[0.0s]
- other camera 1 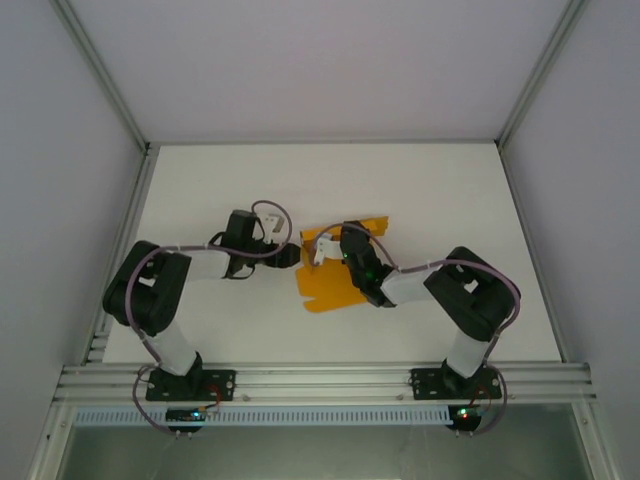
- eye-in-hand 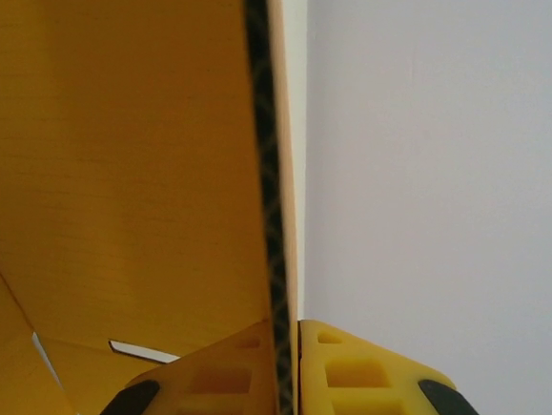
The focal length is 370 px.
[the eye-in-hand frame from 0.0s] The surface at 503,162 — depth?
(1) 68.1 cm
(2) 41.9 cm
(2) 41.9 cm
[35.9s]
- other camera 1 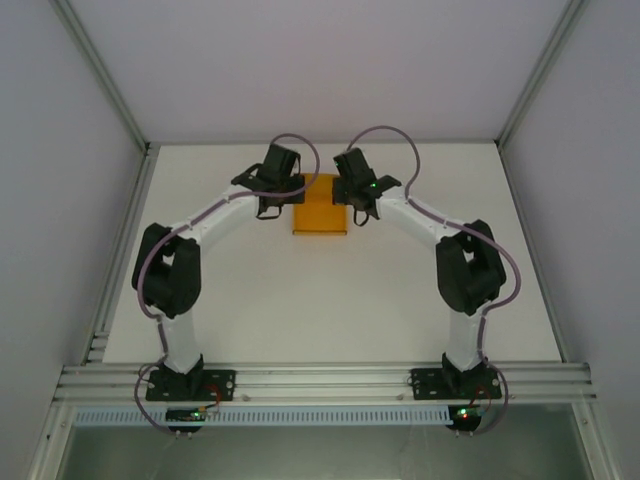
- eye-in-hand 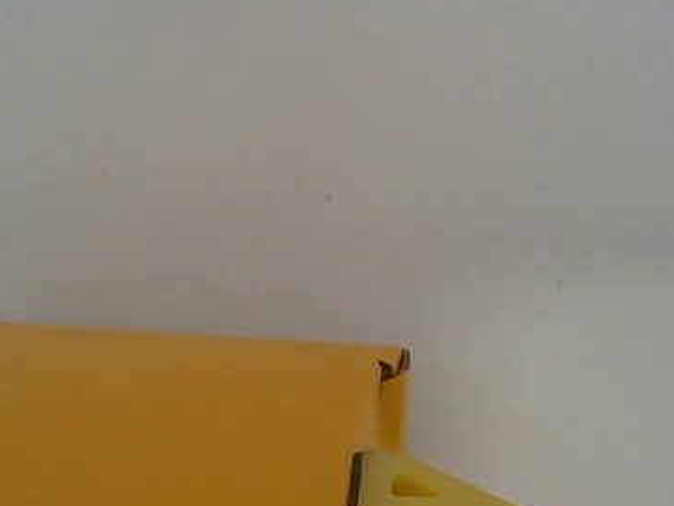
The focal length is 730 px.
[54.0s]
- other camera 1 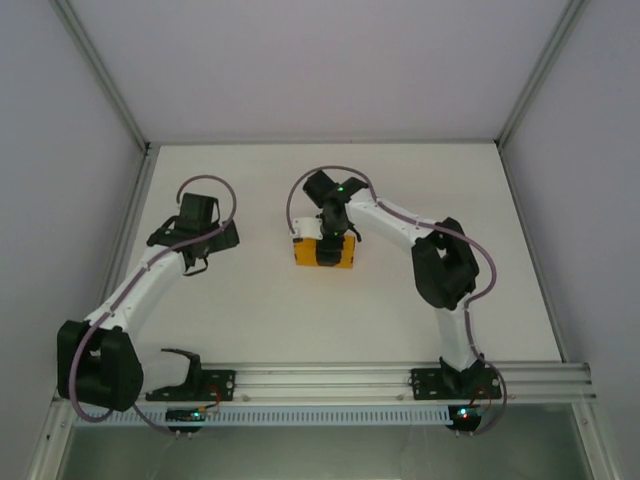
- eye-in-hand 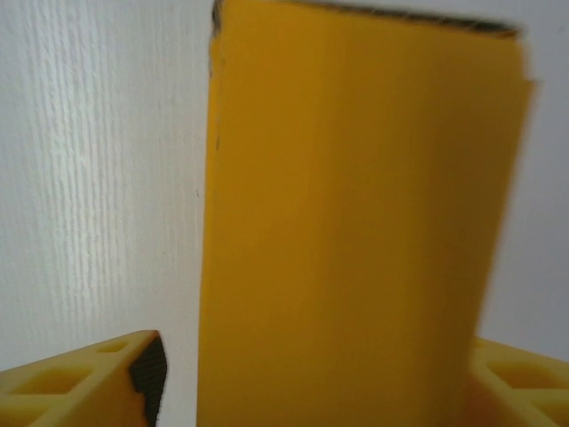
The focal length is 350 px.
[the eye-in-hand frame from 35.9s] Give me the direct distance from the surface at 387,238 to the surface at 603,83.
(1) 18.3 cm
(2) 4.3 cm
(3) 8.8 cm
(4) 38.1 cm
(3) 8.8 cm
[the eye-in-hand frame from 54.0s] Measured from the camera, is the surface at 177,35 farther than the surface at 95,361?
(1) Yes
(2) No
(1) Yes
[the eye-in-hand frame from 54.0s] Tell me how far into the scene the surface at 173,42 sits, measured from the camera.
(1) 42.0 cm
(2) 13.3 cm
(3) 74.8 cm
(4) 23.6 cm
(2) 13.3 cm
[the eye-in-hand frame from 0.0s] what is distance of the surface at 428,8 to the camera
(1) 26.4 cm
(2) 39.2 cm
(2) 39.2 cm
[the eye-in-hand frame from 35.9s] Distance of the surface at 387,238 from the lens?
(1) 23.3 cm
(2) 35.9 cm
(1) 23.3 cm
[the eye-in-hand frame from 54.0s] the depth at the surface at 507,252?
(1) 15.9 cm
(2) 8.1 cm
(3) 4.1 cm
(1) 15.9 cm
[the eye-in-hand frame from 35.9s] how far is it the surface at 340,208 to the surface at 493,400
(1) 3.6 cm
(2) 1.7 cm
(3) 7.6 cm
(3) 7.6 cm
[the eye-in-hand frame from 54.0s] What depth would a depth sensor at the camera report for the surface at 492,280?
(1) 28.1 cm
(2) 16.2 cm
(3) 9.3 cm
(2) 16.2 cm
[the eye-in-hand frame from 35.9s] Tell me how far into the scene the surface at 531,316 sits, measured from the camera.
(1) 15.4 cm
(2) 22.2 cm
(2) 22.2 cm
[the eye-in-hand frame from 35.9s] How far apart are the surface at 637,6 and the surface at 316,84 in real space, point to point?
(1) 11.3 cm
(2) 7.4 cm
(1) 11.3 cm
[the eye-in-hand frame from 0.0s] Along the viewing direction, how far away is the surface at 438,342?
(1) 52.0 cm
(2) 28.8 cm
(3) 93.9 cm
(1) 52.0 cm
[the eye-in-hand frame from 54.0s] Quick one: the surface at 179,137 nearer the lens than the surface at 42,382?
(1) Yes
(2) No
(2) No
